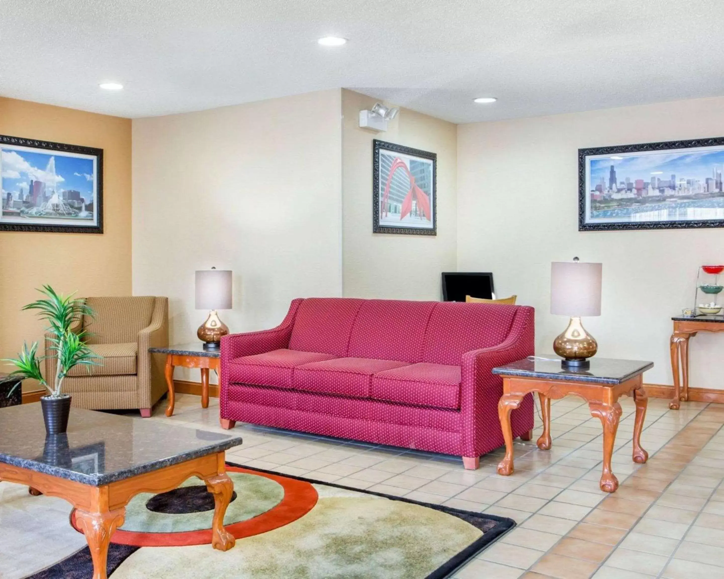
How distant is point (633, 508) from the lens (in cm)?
347

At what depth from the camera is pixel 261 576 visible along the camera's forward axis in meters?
2.68

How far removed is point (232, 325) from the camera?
639cm

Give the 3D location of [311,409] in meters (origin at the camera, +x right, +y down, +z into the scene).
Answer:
(-0.33, 0.78, 4.76)

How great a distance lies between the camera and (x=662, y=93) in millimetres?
5918

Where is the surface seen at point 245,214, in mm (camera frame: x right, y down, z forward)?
(-996, -636, 6262)

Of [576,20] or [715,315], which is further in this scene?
[715,315]

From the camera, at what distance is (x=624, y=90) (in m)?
5.78

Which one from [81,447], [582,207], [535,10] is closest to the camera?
[81,447]

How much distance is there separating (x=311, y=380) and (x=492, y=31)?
239cm

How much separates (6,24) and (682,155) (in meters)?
5.16

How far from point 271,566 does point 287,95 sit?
4.13 metres

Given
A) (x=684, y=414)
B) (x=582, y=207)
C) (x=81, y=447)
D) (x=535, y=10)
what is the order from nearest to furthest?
(x=81, y=447)
(x=535, y=10)
(x=684, y=414)
(x=582, y=207)

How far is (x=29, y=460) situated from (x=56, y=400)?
0.38m

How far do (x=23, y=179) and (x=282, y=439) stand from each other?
318cm

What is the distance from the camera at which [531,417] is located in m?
4.71

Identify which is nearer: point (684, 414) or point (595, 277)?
point (595, 277)

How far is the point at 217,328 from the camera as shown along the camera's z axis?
563 cm

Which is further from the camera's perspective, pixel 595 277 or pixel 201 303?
pixel 201 303

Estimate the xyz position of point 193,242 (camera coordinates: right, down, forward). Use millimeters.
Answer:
(-1516, -423, 6594)

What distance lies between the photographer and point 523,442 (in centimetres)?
473

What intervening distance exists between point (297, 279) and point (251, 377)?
1217 millimetres

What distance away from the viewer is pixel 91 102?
6.12 meters
